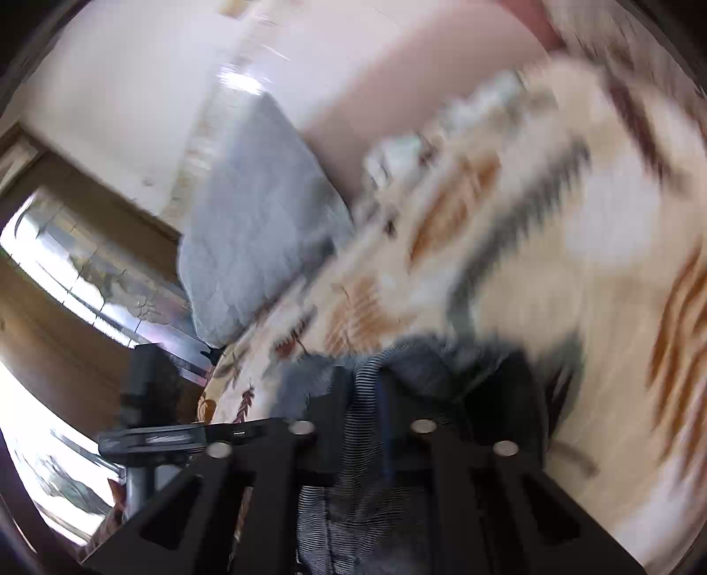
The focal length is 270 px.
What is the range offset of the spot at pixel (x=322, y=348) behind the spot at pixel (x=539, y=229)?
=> Around 16.1 cm.
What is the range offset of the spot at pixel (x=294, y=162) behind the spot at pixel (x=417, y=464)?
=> Around 36.9 cm.
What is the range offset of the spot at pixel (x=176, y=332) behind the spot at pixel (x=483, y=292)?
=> Around 74.3 cm.
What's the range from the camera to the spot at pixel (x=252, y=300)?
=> Around 55.7 cm.
